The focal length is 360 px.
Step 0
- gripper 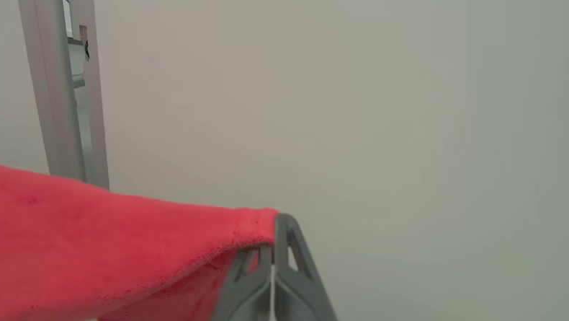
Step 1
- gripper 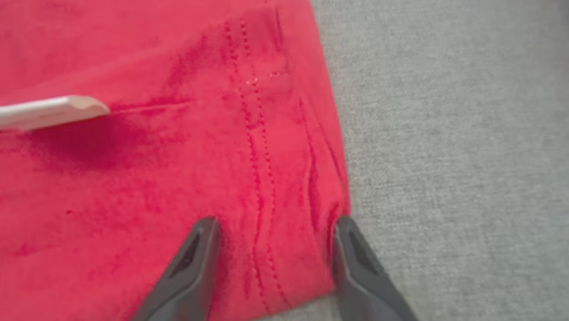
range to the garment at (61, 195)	10.6 centimetres
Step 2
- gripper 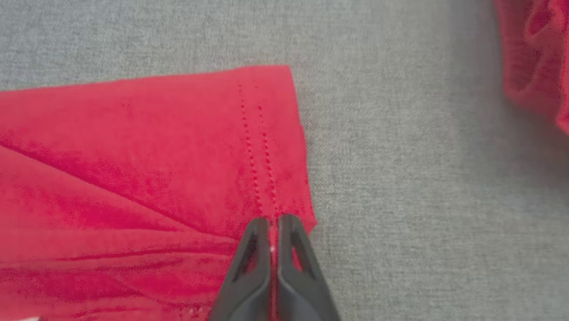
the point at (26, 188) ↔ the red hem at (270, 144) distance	7.5 centimetres
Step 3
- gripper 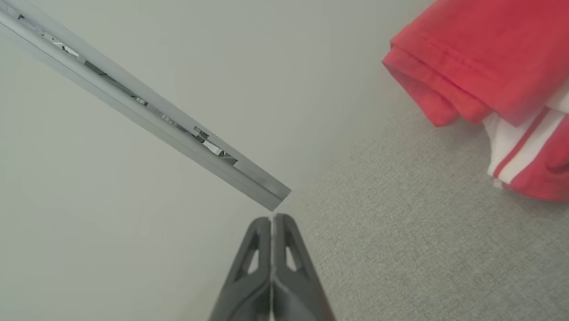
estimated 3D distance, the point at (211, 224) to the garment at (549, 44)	71.7 centimetres
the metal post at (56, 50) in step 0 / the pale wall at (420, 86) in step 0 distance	37.0 centimetres
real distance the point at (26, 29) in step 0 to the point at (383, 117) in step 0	37.7 centimetres
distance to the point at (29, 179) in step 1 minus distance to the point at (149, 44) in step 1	-2.8 centimetres
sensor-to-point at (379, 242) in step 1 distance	9.2 centimetres
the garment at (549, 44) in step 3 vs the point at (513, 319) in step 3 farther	the garment at (549, 44) in step 3
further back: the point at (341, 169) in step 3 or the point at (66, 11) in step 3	the point at (66, 11) in step 3
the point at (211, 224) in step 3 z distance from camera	80.7 centimetres
